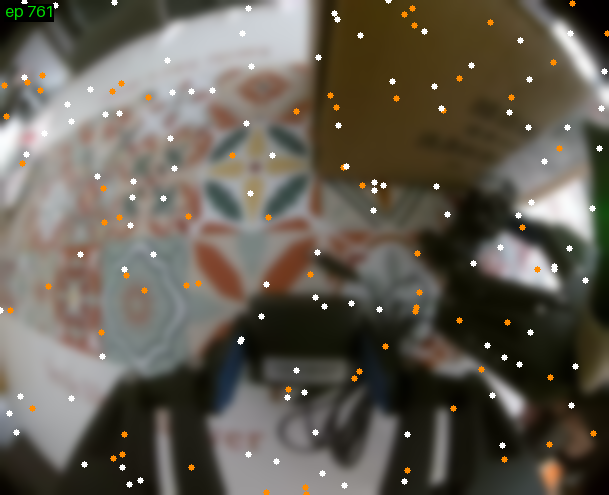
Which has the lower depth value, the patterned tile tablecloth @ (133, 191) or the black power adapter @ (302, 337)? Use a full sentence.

Of the patterned tile tablecloth @ (133, 191) and the black power adapter @ (302, 337), nearest the camera position is the black power adapter.

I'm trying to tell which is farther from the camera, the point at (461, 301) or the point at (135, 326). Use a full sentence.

Between the point at (461, 301) and the point at (135, 326), the object deeper in the scene is the point at (135, 326).

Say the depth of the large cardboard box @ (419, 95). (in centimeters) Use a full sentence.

The camera is separated from the large cardboard box @ (419, 95) by 7.1 cm.

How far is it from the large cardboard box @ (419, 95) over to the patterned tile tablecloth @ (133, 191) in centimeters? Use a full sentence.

The segment joining the large cardboard box @ (419, 95) and the patterned tile tablecloth @ (133, 191) has a length of 21.1 cm.

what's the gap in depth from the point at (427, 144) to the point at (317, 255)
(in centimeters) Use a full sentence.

The camera's distance to the point at (317, 255) is greater than its distance to the point at (427, 144) by 4.1 cm.

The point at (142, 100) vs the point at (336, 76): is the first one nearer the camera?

No.

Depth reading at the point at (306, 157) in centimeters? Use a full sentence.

The point at (306, 157) appears at a camera distance of 16.2 cm.

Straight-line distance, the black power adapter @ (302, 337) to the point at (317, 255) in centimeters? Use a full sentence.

The Euclidean distance from the black power adapter @ (302, 337) to the point at (317, 255) measures 5.9 cm.

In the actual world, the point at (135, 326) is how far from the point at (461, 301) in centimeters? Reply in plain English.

Straight-line distance, the point at (135, 326) to the point at (461, 301): 20.6 cm.

